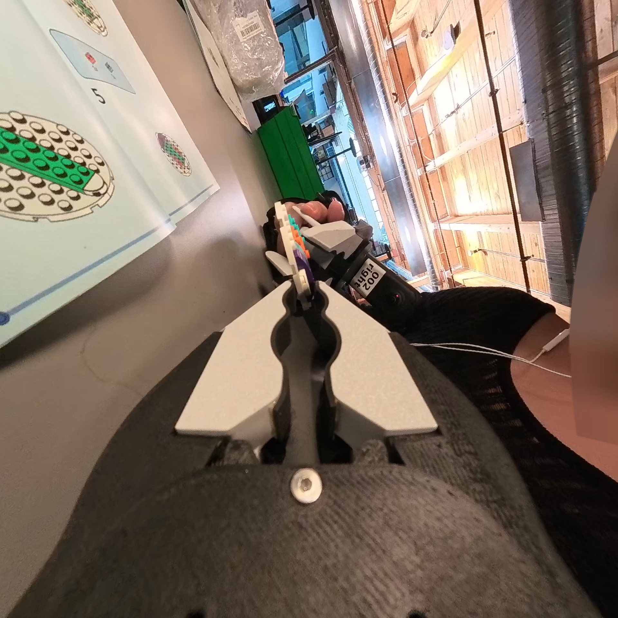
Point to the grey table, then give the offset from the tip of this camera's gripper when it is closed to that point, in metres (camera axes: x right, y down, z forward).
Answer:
[187,267], offset (-0.073, -0.010, 0.003)

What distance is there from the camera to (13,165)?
2.75 inches

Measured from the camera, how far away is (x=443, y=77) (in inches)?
163.85

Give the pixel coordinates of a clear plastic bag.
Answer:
(250, 43)

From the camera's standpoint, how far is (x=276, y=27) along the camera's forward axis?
482.6 centimetres

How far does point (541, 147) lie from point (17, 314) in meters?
3.020

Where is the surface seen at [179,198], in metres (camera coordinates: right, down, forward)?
(-0.082, -0.070, 0.165)

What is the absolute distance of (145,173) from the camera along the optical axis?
14.2 cm

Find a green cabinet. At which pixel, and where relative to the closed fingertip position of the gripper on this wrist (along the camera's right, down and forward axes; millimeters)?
(287,157), offset (-51, -348, 468)

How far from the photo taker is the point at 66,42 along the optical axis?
11.9 centimetres

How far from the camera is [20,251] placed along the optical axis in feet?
0.224

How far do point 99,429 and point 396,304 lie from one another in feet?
0.875

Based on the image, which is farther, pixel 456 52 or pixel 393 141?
pixel 393 141

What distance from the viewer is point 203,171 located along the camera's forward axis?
0.745 feet

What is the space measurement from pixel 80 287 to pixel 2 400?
34 mm

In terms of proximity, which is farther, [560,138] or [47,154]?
[560,138]

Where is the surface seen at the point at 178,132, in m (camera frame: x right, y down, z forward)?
(-0.104, -0.141, 0.206)

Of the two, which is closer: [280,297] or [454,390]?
[454,390]

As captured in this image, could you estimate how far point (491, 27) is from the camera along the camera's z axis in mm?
2949

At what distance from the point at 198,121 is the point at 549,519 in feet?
1.404
